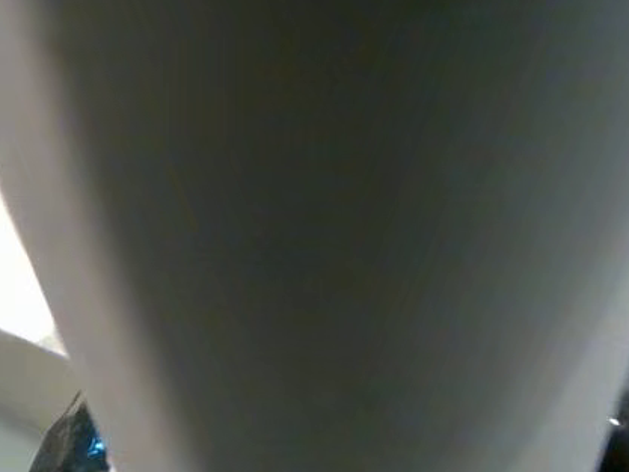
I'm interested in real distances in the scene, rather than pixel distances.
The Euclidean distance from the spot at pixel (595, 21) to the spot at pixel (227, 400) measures 41 millimeters.
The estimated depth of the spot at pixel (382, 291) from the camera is 48 millimeters.
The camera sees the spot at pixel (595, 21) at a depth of 43 millimeters.
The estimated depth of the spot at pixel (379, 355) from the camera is 51 millimeters.
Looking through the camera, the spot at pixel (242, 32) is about 38 millimeters away.
